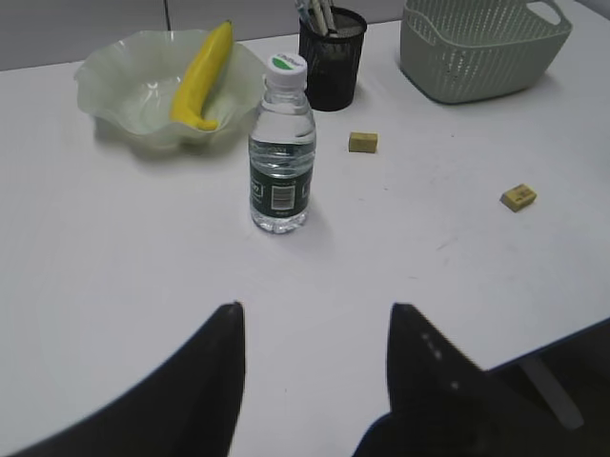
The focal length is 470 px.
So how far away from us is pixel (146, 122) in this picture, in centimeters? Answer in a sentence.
The depth is 56.6 cm.

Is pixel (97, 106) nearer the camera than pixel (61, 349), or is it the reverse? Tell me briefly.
Looks like pixel (61, 349).

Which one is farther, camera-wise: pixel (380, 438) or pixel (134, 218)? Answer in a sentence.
Pixel (134, 218), it's more distant.

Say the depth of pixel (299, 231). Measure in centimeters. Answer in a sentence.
The camera is 46.4 cm from pixel (299, 231).

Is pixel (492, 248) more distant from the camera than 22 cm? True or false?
true

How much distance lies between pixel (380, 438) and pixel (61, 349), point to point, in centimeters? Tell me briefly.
approx 25.1 cm

